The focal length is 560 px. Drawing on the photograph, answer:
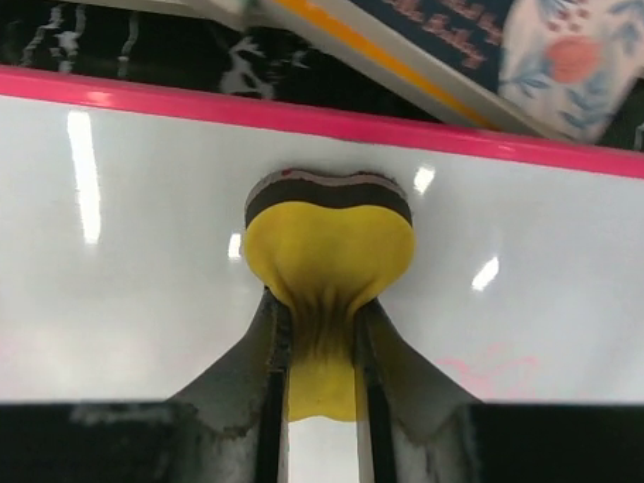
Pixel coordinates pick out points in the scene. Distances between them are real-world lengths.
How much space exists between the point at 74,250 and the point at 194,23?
180 mm

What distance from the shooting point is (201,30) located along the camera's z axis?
0.283 m

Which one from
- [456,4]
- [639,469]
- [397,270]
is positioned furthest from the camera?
[456,4]

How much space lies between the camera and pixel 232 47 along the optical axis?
285 mm

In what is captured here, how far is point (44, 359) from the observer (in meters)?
0.158

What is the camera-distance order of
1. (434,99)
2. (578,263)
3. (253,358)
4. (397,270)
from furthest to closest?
1. (434,99)
2. (578,263)
3. (397,270)
4. (253,358)

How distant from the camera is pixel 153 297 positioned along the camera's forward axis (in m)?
0.151

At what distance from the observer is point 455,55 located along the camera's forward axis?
179 millimetres

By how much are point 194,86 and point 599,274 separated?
0.707 feet

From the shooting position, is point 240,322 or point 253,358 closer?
point 253,358

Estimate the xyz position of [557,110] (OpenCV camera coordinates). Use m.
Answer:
(0.076, -0.042, 0.176)

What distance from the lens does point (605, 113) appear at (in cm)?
17.5

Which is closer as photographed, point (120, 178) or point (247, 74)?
point (120, 178)

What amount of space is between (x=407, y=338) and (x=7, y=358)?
11.4 cm

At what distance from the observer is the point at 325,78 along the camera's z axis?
28.7 centimetres

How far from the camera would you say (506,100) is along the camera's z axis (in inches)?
7.02

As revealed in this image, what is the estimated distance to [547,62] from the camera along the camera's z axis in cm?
17.7

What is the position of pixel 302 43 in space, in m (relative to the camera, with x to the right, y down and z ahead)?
(-0.010, -0.103, 0.285)

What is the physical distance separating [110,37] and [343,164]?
208 mm

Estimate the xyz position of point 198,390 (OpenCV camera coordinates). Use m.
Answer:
(-0.019, 0.023, 0.085)

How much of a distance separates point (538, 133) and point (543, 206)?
0.181 ft

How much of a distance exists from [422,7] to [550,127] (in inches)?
2.25

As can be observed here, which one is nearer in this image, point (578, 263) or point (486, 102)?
point (578, 263)
